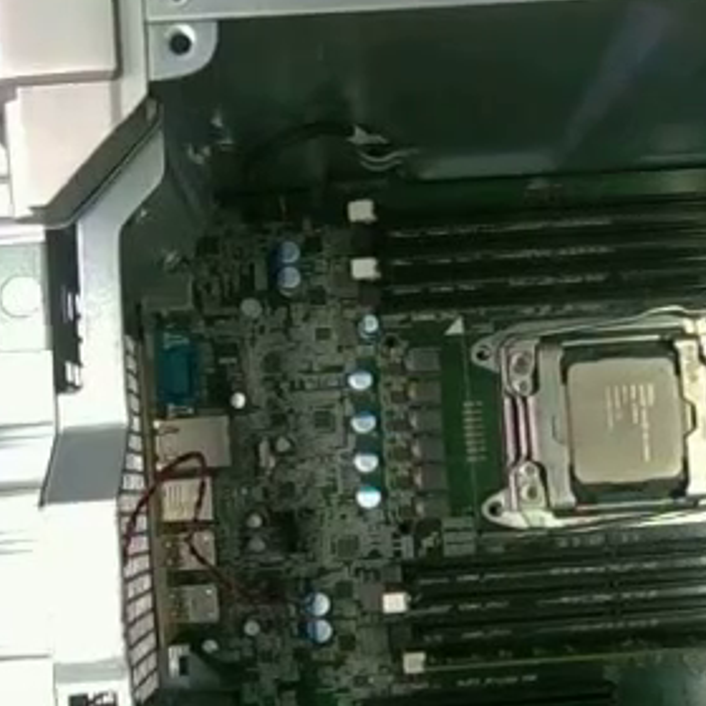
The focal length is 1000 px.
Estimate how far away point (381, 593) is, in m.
0.352
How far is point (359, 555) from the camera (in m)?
0.356
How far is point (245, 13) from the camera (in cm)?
21.2
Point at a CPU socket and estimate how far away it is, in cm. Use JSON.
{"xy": [621, 414], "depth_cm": 35.2}
